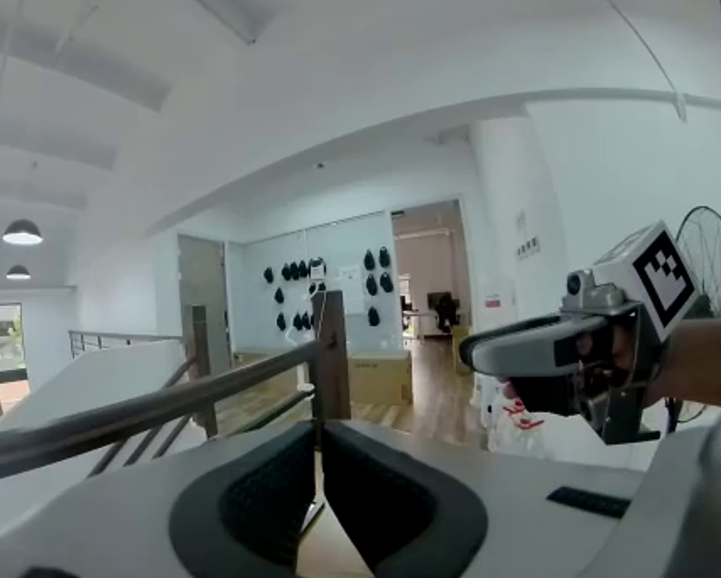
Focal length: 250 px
- Depth reading at the point at x=120, y=208? No need to be exact.
- Approx. 226 centimeters
- Find the depth of the point at x=323, y=235. No need to be exact.
- Approx. 351 centimeters
- Which one's nearer, the point at x=137, y=311 or the point at x=196, y=284?
- The point at x=137, y=311
